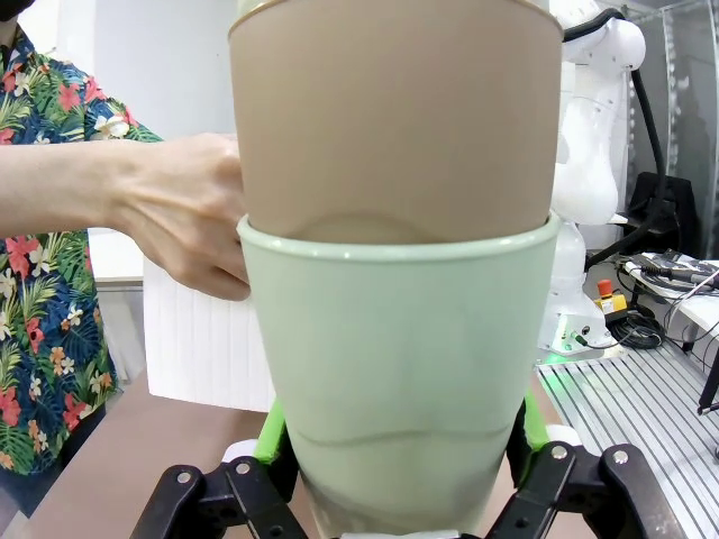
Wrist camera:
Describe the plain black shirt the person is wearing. The person's shirt isn't plain black; it has a colorful floral and leaf print.
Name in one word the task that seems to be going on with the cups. Stacking
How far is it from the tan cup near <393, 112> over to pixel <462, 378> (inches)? 2.1
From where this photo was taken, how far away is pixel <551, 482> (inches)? 3.1
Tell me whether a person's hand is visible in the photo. Yes, a person's hand is visible on the left side.
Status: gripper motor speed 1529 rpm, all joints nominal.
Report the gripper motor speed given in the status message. The gripper motor speed is 1529 rpm.
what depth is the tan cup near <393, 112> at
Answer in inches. 2.4
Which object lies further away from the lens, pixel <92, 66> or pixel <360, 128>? pixel <92, 66>
